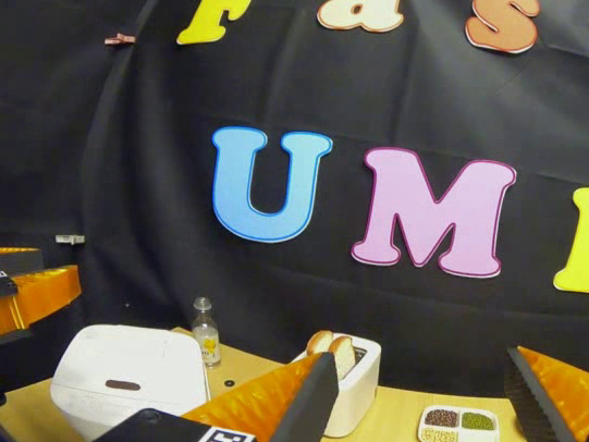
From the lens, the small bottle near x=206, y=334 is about 75.5 centimeters away.
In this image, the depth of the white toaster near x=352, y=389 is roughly 52.1 centimeters.
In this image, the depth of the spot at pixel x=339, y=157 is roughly 82.2 centimeters.
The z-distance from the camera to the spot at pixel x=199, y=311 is 76.5 centimeters.
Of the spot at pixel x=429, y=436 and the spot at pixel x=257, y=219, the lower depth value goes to the spot at pixel x=429, y=436.
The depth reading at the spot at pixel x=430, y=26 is 71.7 centimeters.
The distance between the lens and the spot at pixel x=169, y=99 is 89.1 centimeters.
